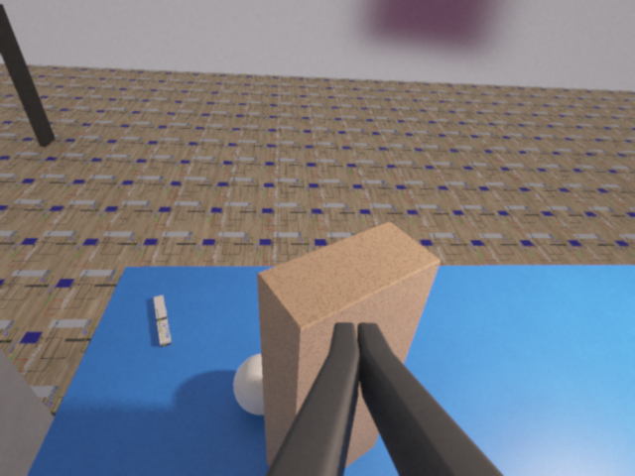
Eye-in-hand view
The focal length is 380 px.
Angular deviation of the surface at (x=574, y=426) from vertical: 90 degrees
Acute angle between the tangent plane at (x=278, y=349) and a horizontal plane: 90 degrees
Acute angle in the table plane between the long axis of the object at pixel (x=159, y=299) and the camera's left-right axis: 66 degrees
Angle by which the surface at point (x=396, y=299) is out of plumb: 0 degrees
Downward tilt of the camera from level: 39 degrees
